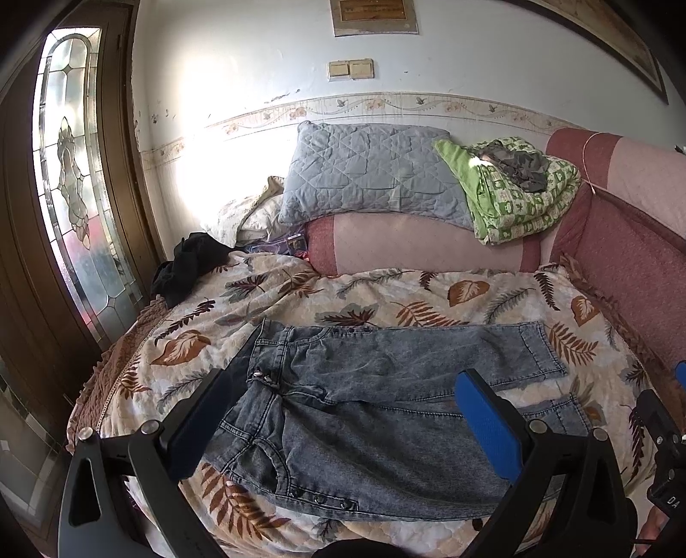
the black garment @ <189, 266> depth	758 mm.
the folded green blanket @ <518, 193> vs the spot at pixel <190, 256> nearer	The folded green blanket @ <518, 193>.
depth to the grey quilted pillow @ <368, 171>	719 mm.
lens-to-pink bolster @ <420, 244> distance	762 mm.
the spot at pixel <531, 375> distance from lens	391 mm.
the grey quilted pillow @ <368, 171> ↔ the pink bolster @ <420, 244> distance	270 mm.
